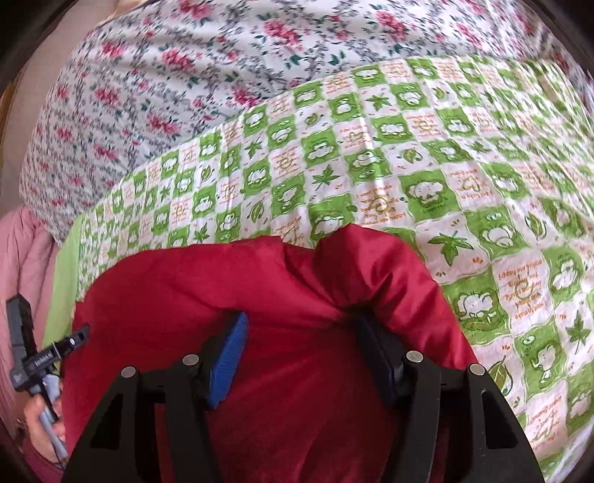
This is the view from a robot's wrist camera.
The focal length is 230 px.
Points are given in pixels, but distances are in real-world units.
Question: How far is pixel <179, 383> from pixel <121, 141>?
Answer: 42.7cm

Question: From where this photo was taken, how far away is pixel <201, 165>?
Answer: 28.8cm

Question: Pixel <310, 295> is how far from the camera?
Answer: 11.6cm

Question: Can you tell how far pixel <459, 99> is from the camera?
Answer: 17.0cm

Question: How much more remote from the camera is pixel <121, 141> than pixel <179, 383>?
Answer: 21.1cm

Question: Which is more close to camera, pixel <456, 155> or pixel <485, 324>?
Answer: Pixel <485, 324>

